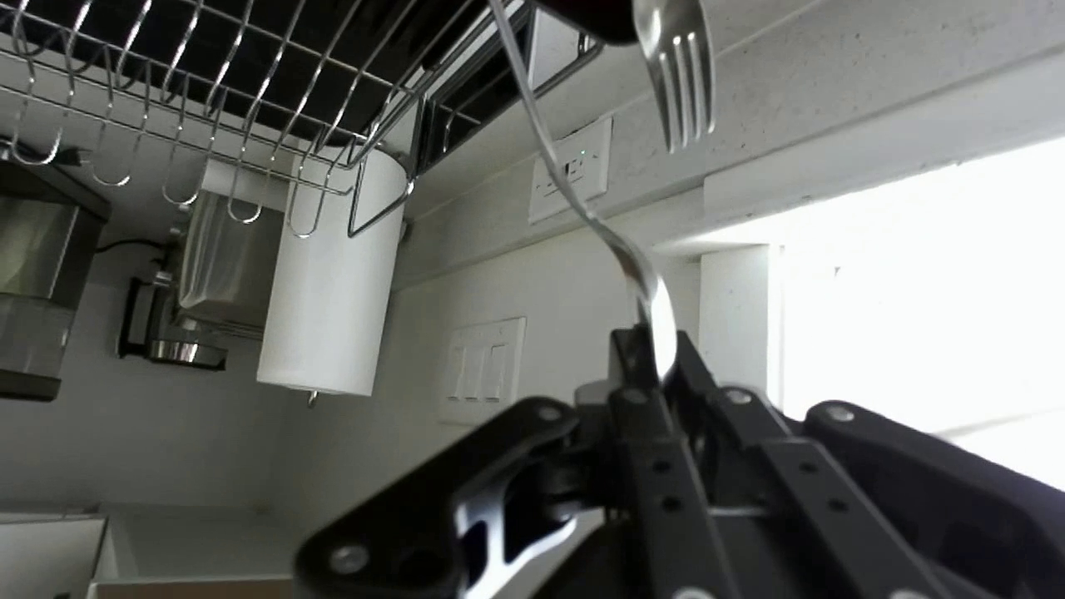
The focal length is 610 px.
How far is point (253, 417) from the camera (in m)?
1.32
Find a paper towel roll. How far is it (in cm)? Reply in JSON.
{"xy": [334, 269], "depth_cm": 66.8}
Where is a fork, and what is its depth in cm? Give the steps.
Position in the image: (686, 111)
Opposite edges: (650, 77), (713, 60)
Span in the image = √((713 - 650)² + (77 - 60)²) = 65 px
True span ≈ 1.8 cm
Depth = focal length × true span / span in the image = 610 × 1.8 / 65 = 16.9 cm
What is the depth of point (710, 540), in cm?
7.8
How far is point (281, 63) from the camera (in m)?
0.43
